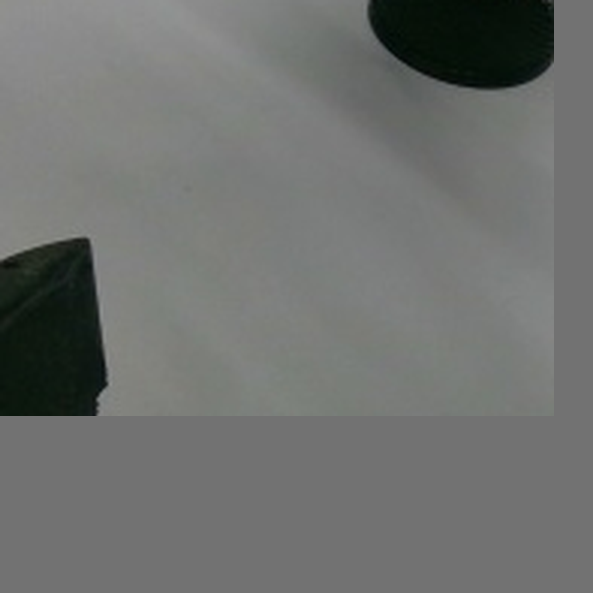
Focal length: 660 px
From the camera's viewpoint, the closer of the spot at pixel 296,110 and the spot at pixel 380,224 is the spot at pixel 380,224.
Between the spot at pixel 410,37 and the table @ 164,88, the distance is 4 inches.
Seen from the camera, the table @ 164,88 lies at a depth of 10 inches.
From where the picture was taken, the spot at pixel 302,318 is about 7 inches away.
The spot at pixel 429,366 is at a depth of 7 inches.
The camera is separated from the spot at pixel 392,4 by 10 inches.
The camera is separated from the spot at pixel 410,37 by 10 inches.
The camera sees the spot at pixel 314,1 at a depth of 11 inches.
